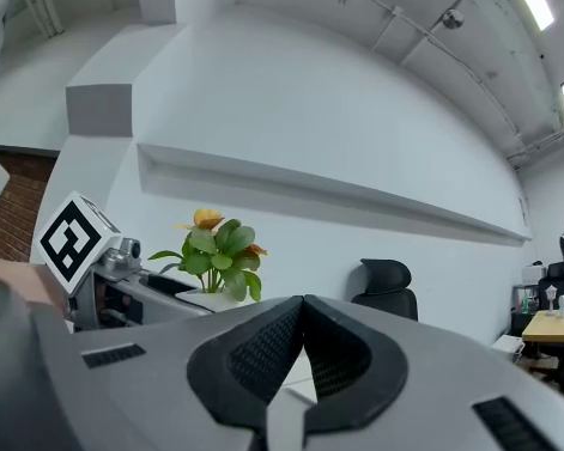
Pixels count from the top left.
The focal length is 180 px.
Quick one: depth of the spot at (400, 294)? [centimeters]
Looks like 79.4 centimeters.

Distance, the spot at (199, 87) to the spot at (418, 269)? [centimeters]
About 159.7 centimeters, straight-line.

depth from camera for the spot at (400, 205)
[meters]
0.929 meters, roughly.

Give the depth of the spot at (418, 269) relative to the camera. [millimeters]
953 millimeters or so.

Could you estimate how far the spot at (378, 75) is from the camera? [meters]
Roughly 1.033 meters.

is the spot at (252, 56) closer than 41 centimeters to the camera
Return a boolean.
false

